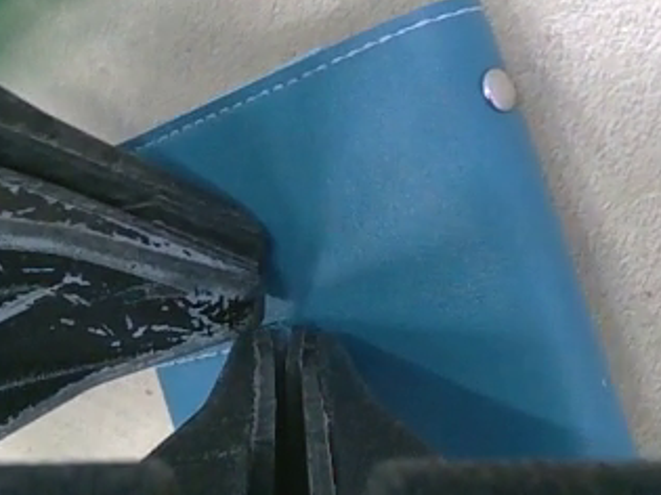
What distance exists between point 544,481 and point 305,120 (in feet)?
0.349

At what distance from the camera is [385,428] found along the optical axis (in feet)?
0.333

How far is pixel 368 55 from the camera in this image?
0.131 metres

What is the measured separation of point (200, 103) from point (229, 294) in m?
0.040

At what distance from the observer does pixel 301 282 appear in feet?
0.478

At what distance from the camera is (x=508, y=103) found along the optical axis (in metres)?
0.129

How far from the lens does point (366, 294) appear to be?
14.1cm

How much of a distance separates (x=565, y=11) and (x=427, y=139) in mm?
26

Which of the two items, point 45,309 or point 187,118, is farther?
point 187,118

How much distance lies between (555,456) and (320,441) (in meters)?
0.053

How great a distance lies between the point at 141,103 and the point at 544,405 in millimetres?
87

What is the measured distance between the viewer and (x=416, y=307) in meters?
0.139

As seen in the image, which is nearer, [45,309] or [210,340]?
[45,309]

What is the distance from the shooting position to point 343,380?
0.120 metres

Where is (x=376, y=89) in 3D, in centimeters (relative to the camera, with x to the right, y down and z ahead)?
(0.7, -2.3, 13.2)

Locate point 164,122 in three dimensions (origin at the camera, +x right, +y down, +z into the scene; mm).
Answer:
(-28, -21, 150)

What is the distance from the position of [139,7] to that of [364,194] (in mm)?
56

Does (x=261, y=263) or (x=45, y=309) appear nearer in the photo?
(x=45, y=309)

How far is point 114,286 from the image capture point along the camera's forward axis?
125mm

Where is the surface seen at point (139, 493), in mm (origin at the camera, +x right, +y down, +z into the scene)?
(-8, 10, 37)

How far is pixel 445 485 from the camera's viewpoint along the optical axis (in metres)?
0.036
